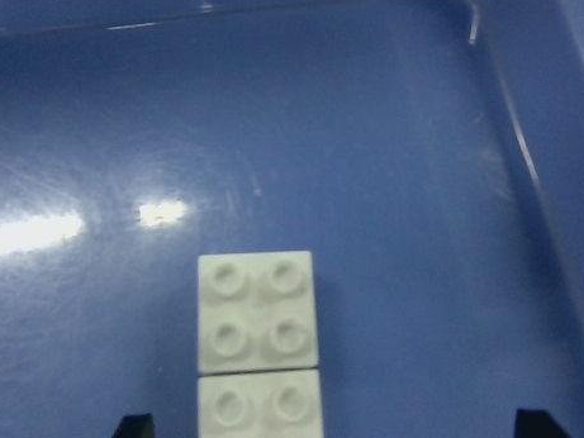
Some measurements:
> how far away is the point at [31, 263] from the point at [185, 184]
A) 5.4 cm
B) 2.9 cm
C) 1.5 cm
A)
> how far away is the point at [571, 322] from the point at [0, 98]
A) 14.3 cm
B) 10.1 cm
C) 20.2 cm
C)
> how far away is the point at [241, 174] from the point at [459, 341]
A) 4.4 cm
B) 12.4 cm
C) 6.2 cm
D) 8.8 cm
D)
> distance camera the point at [571, 322]
A) 10.4 cm
B) 5.7 cm
C) 18.8 cm
C)
> Where along the depth axis is the point at [0, 98], counting from the camera?
A) 19.8 cm
B) 9.1 cm
A)
> If I'm looking through this camera, how far away is the point at [459, 341]?
A) 18.4 cm
B) 10.5 cm
A)
> What depth does the camera see the point at [185, 184] at?
A) 19.4 cm
B) 27.9 cm
A)
> Compute the depth of the point at [161, 390] in camera coordinates.
A) 35.6 cm
B) 17.3 cm
B)
